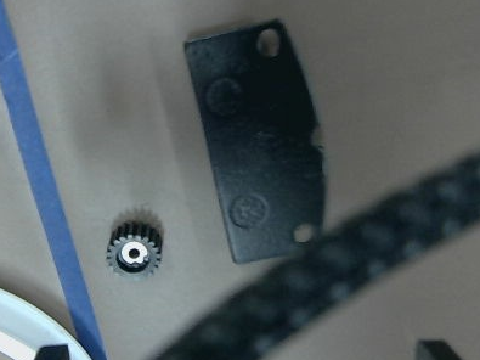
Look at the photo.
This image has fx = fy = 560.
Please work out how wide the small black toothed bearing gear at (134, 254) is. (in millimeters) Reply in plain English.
The small black toothed bearing gear at (134, 254) is approximately 21 millimetres in width.
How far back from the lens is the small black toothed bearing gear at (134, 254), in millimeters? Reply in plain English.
In camera coordinates, the small black toothed bearing gear at (134, 254) has a depth of 222 millimetres.
